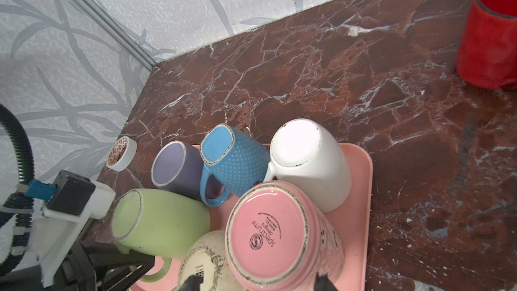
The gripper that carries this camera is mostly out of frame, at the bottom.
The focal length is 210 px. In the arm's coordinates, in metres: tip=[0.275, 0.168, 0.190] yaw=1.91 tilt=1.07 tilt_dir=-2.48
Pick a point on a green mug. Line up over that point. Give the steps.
Green mug: pixel (160, 220)
Where the gripper would land: (298, 287)
Offset right in the image: about -0.167 m
Offset up in the image: about 0.068 m
Image right, in the arm's axes = (cos(yaw), sin(yaw)) = (cos(1.91), sin(1.91)) = (-0.333, 0.943)
Image up, in the arm's axes = (-sin(yaw), cos(yaw)) = (-0.943, -0.333)
Move = offset right * image right + offset up * image up = -0.167 * (-0.333, 0.943) + 0.068 * (-0.943, -0.333) = (-0.009, -0.180) m
New position = tip + move = (0.275, 0.168) + (-0.009, -0.180) = (0.266, -0.012) m
Length of the move = sqrt((-0.009)^2 + (-0.180)^2) = 0.180 m
Lined up before the move (within 0.02 m)? 0.180 >= 0.02, so no
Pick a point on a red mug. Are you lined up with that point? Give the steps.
Red mug: pixel (496, 35)
Where the gripper would land: (298, 287)
Offset right in the image: about 0.192 m
Offset up in the image: about 0.186 m
Image right, in the arm's axes = (cos(yaw), sin(yaw)) = (cos(1.91), sin(1.91)) = (-0.333, 0.943)
Image up, in the arm's axes = (-sin(yaw), cos(yaw)) = (-0.943, -0.333)
Move = offset right * image right + offset up * image up = 0.192 * (-0.333, 0.943) + 0.186 * (-0.943, -0.333) = (-0.239, 0.119) m
New position = tip + move = (0.275, 0.168) + (-0.239, 0.119) = (0.036, 0.287) m
Length of the move = sqrt((-0.239)^2 + 0.119^2) = 0.267 m
Lined up (within 0.02 m)? 0.267 >= 0.02, so no
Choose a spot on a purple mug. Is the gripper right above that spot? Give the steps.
Purple mug: pixel (176, 167)
Where the gripper would land: (298, 287)
Offset right in the image: about -0.181 m
Offset up in the image: about 0.151 m
Image right, in the arm's axes = (cos(yaw), sin(yaw)) = (cos(1.91), sin(1.91)) = (-0.333, 0.943)
Image up, in the arm's axes = (-sin(yaw), cos(yaw)) = (-0.943, -0.333)
Move = offset right * image right + offset up * image up = -0.181 * (-0.333, 0.943) + 0.151 * (-0.943, -0.333) = (-0.082, -0.221) m
New position = tip + move = (0.275, 0.168) + (-0.082, -0.221) = (0.193, -0.053) m
Length of the move = sqrt((-0.082)^2 + (-0.221)^2) = 0.236 m
Lined up (within 0.02 m)? 0.236 >= 0.02, so no
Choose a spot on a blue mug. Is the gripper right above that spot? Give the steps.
Blue mug: pixel (236, 159)
Where the gripper would land: (298, 287)
Offset right in the image: about -0.071 m
Offset up in the image: about 0.129 m
Image right, in the arm's axes = (cos(yaw), sin(yaw)) = (cos(1.91), sin(1.91)) = (-0.333, 0.943)
Image up, in the arm's axes = (-sin(yaw), cos(yaw)) = (-0.943, -0.333)
Move = offset right * image right + offset up * image up = -0.071 * (-0.333, 0.943) + 0.129 * (-0.943, -0.333) = (-0.098, -0.110) m
New position = tip + move = (0.275, 0.168) + (-0.098, -0.110) = (0.177, 0.058) m
Length of the move = sqrt((-0.098)^2 + (-0.110)^2) = 0.147 m
Lined up (within 0.02 m)? 0.147 >= 0.02, so no
